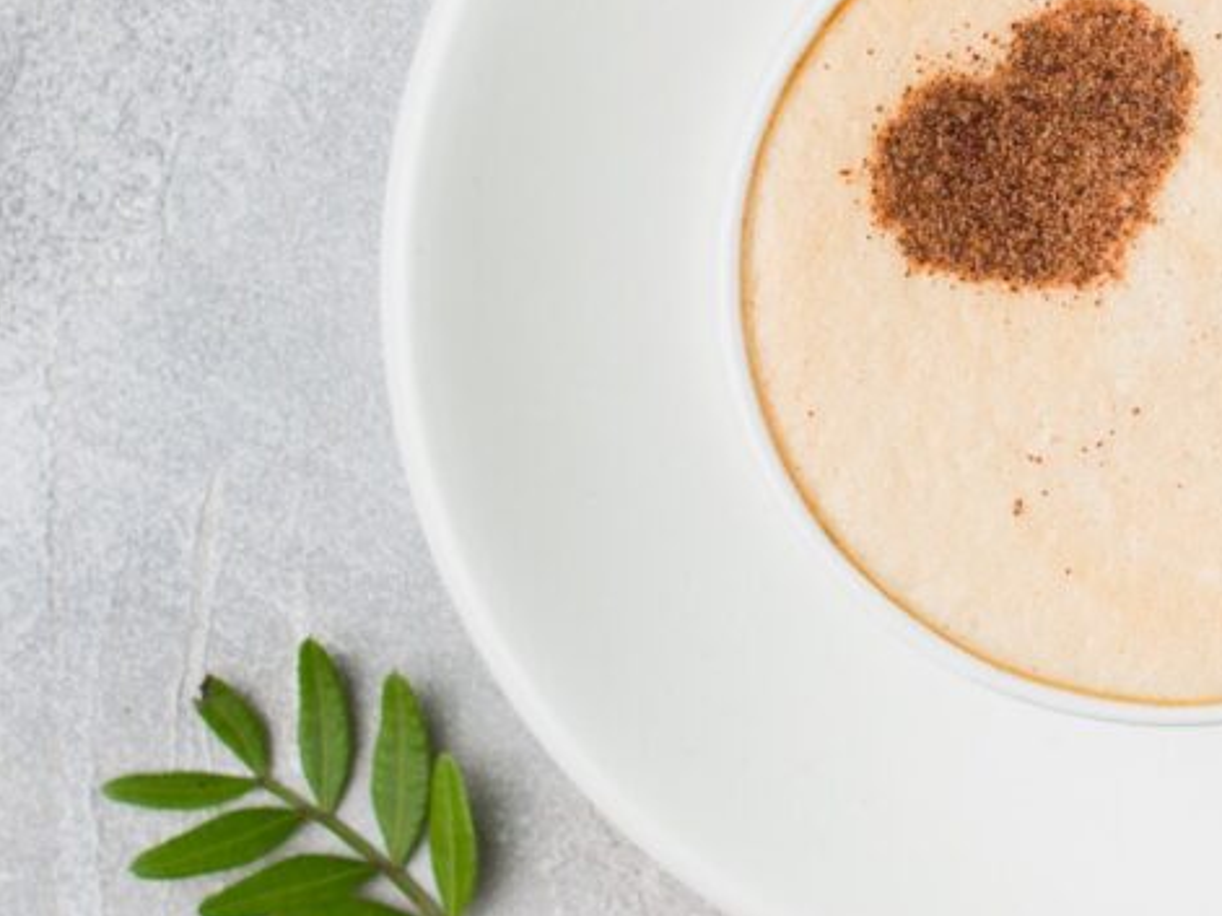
Measured from the camera, the cocoa powder heart is 13.9 inches away.
The real-world length of the cocoa powder heart comes to approximately 1.3 inches.
